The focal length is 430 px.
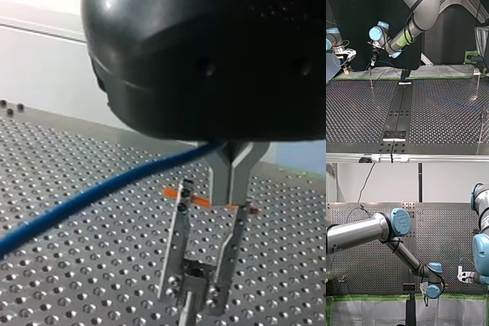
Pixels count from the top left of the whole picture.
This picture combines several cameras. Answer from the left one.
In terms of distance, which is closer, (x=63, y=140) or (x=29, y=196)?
(x=29, y=196)

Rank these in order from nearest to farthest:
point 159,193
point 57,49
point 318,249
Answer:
point 318,249, point 159,193, point 57,49

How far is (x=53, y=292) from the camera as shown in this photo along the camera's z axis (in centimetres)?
35.2

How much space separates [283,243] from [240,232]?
0.959 feet

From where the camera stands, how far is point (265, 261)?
1.378 ft

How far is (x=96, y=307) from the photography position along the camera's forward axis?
33.7cm

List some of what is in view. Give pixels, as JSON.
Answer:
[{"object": "blue cable", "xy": [52, 219]}]

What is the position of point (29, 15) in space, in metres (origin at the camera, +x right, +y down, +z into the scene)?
(-0.336, -0.374, 1.144)

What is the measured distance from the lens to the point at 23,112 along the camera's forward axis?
695 millimetres

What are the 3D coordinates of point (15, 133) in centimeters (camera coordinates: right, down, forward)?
(-20.3, -4.0, 62.0)

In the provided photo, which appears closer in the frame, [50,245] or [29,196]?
[50,245]

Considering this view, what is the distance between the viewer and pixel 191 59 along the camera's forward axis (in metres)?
0.083

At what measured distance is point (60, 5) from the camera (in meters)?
1.122

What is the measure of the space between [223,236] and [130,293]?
13.5 cm

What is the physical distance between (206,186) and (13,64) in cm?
83.6

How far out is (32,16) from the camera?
3.751 feet

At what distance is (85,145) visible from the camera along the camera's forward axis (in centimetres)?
61.9

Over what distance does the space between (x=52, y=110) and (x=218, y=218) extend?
33.20 inches
